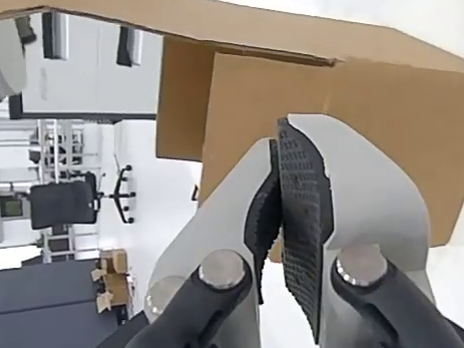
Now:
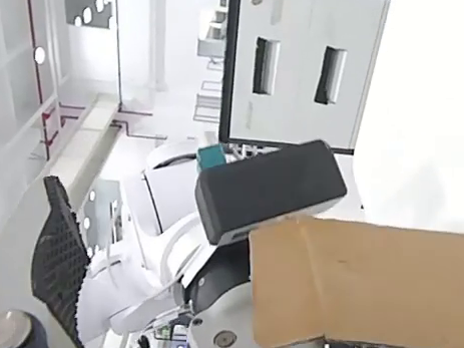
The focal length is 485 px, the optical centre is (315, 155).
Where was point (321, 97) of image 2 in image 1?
[123, 60]
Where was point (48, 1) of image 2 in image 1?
out of view
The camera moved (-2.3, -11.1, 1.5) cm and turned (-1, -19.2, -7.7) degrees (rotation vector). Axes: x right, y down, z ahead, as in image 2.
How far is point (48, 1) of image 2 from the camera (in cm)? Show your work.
Same point in image 1: out of view, so can't triangulate
Depth ≈ 625.5 cm
